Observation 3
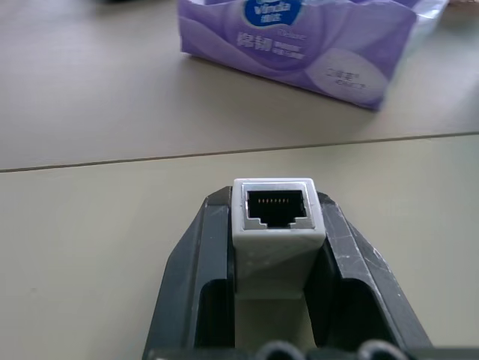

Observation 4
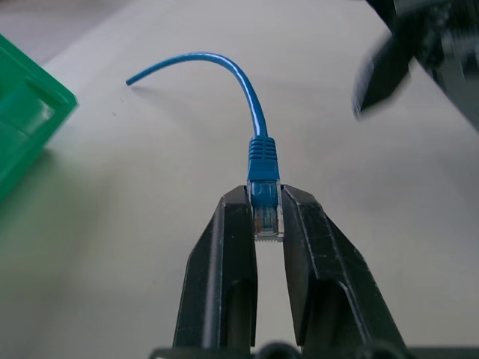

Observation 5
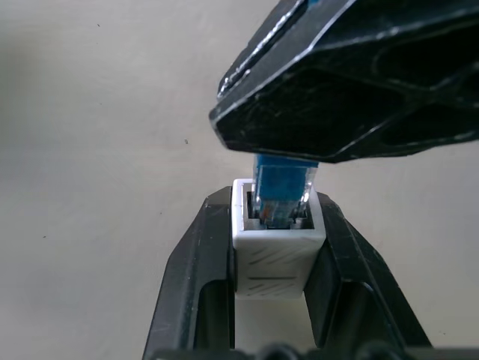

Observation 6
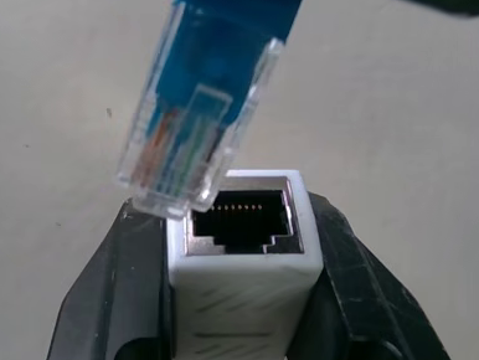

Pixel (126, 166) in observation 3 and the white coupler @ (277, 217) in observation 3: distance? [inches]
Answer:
approximately 3.2 inches
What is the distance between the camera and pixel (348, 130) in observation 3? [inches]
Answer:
approximately 5.8 inches
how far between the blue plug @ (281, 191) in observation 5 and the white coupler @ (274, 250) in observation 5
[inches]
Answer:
approximately 0.6 inches
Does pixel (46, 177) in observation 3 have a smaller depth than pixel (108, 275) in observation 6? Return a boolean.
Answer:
false
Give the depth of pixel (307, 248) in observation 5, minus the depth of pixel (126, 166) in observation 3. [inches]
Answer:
-2.4 inches
